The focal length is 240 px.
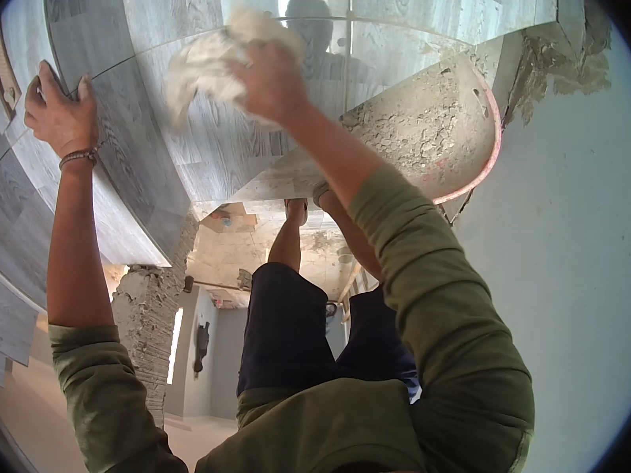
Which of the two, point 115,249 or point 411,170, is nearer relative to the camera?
point 115,249

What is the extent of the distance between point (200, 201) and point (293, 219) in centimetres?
43.6

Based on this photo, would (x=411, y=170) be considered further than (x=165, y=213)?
Yes

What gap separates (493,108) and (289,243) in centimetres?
77.2

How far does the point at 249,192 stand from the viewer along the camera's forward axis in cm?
82.1

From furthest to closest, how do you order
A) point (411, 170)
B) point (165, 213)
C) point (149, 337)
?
point (411, 170)
point (165, 213)
point (149, 337)

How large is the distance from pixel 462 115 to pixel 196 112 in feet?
2.230

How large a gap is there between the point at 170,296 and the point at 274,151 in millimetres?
399

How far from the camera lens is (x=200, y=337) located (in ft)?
12.458

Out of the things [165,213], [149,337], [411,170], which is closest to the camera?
[149,337]

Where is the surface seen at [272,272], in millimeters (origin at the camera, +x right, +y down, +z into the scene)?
(-117, 97, 649)

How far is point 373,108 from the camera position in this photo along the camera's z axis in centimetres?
55.9

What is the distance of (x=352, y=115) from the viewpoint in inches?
22.90

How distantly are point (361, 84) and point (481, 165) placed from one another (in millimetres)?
450

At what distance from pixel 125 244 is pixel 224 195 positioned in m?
0.271

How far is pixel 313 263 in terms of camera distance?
380.7 cm

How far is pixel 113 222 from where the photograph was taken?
331 mm

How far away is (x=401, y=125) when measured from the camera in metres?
0.603

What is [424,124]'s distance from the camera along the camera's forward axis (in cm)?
58.6

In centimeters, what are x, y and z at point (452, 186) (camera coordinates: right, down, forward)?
(40.9, -14.4, 63.0)

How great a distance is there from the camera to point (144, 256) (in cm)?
41.4

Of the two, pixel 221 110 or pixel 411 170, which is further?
pixel 411 170

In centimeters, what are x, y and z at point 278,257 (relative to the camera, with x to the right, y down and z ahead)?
(-11.8, 6.9, 77.8)
